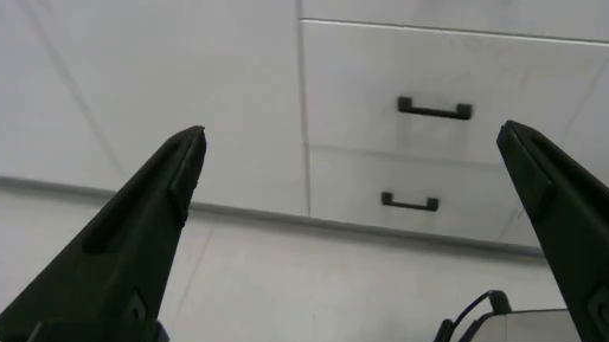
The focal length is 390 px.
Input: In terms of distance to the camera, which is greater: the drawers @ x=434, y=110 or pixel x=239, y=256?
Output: pixel x=239, y=256
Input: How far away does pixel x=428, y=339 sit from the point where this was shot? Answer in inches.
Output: 27.6in
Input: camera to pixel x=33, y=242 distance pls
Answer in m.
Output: 0.836m
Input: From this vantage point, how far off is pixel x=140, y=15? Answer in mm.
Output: 500mm
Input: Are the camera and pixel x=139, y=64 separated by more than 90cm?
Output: no
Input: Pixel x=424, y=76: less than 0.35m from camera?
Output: no
